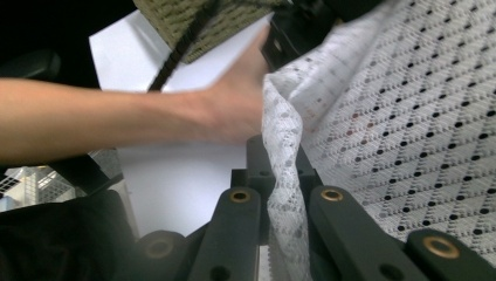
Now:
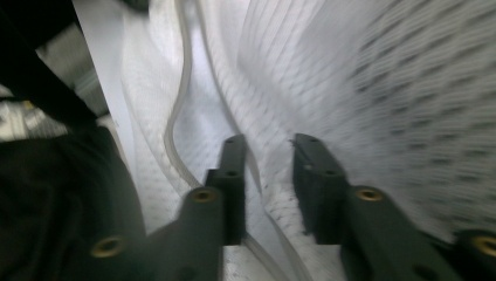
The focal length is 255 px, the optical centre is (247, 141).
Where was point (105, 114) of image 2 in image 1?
[118, 179]
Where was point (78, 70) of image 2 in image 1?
hidden
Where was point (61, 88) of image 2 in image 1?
[79, 156]
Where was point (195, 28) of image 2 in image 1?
hidden
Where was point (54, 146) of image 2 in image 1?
[71, 212]
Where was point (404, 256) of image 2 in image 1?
on the gripper
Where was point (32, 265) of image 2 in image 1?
out of view
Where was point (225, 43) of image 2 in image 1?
hidden
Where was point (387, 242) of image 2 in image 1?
on the gripper
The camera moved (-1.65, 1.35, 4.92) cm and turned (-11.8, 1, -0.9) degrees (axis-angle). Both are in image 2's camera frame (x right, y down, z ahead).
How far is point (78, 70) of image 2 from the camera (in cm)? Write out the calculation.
In image 1: hidden, so can't triangulate
Estimated depth ≈ 137.0 cm
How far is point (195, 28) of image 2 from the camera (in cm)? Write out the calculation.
In image 1: hidden, so can't triangulate
Estimated depth ≈ 20.2 cm
